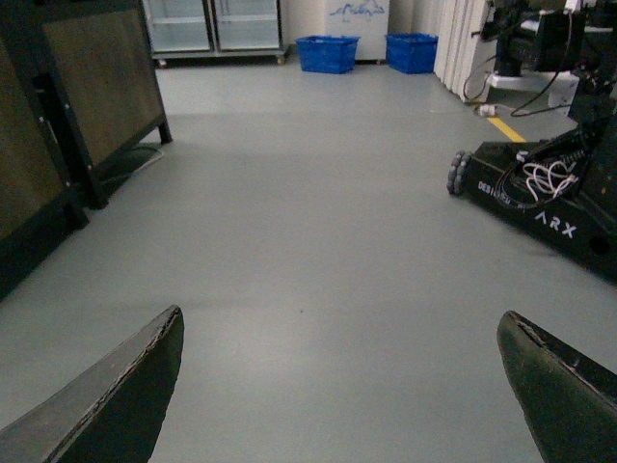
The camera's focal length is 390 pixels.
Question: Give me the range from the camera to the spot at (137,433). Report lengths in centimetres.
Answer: Its depth is about 7.8 centimetres.

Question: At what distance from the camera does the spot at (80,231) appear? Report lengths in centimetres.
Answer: Somewhere near 116.8 centimetres.

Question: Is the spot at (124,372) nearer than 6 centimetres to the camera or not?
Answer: No

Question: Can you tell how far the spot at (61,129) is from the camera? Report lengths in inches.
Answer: I'd estimate 46.0 inches.

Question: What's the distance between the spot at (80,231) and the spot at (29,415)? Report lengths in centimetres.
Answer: That's roughly 128.6 centimetres.

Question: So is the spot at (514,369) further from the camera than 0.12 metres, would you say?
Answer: No

